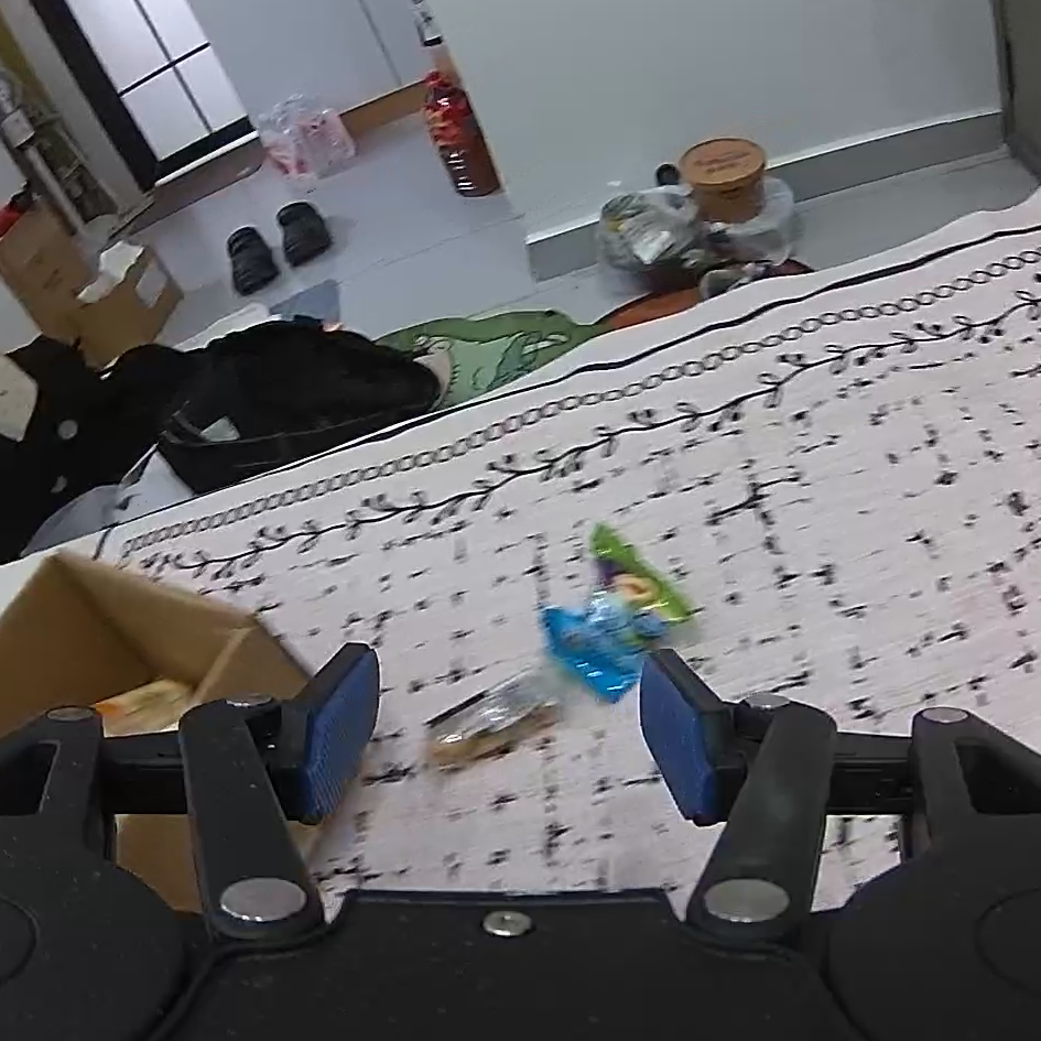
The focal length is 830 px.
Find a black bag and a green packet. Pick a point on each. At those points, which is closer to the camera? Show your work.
Black bag: pixel (296, 388), depth ≈ 112.4 cm
Green packet: pixel (621, 566), depth ≈ 31.1 cm
Depths: 31.1 < 112.4
Answer: green packet
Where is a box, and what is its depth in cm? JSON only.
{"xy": [88, 631], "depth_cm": 36.8}
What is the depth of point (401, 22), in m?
2.188
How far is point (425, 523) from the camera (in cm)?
42.0
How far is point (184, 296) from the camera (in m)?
2.011
